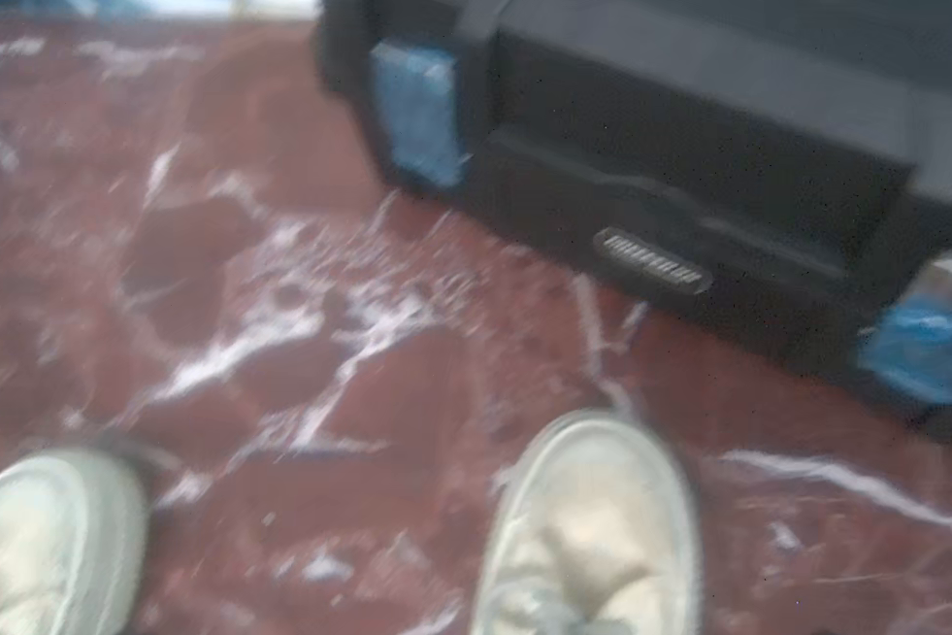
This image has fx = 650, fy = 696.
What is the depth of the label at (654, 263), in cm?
33.0
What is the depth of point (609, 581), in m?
0.283
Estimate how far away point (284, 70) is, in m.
0.527
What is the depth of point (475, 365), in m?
0.388
